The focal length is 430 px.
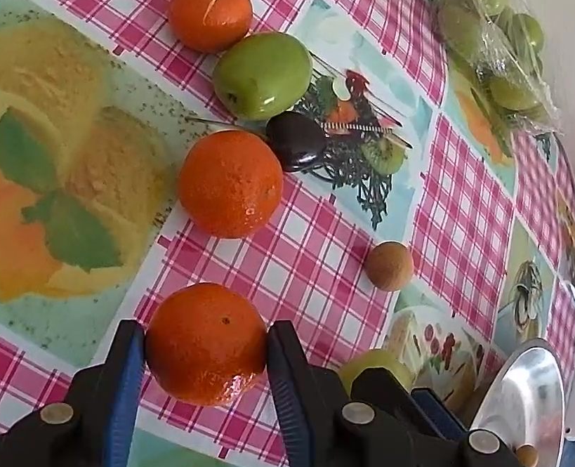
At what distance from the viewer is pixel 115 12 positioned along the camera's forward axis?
0.163m

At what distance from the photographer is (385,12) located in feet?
0.926

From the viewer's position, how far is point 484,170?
32.5 centimetres

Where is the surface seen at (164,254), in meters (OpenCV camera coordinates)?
(-0.047, 0.008, 0.162)

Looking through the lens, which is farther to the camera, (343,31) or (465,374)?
(465,374)

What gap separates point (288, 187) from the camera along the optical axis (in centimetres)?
20.4

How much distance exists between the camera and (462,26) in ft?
0.994

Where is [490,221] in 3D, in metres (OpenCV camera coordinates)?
(0.164, -0.008, 0.320)

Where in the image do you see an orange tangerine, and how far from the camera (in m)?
(206, 345), 0.113 m

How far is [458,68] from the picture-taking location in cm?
34.0

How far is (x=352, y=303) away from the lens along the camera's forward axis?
0.217 meters

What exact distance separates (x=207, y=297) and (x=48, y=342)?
0.063 m

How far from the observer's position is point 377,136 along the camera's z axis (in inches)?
9.80

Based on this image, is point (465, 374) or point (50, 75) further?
point (465, 374)

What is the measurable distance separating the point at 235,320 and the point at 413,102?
22.0 centimetres

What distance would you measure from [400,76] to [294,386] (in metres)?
0.240

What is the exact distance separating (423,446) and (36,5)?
0.203 meters

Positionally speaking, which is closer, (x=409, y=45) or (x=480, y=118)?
(x=409, y=45)
